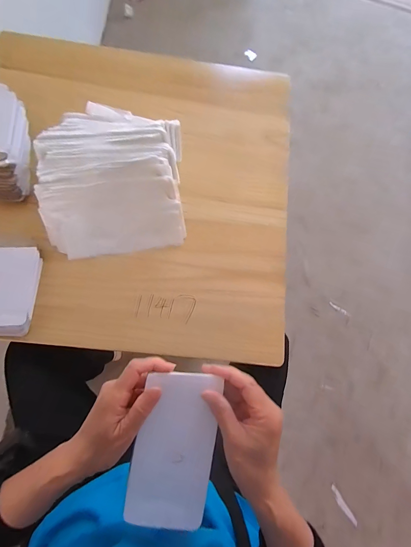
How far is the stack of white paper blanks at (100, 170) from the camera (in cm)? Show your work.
Endpoints: (90, 101), (90, 257)
Actual size ≈ 34.9 cm
Apparent size = 257 - 101 = 156 px
Focal length ≈ 290 px
Depth = focal length · actual size / apparent size = 290 · 34.9 / 156 = 64.9 cm
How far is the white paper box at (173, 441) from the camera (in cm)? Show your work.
Endpoints: (185, 372), (160, 529)
Actual size ≈ 17.2 cm
Apparent size = √((185 - 160)² + (529 - 372)²) = 159 px
Depth = focal length · actual size / apparent size = 290 · 17.2 / 159 = 31.4 cm
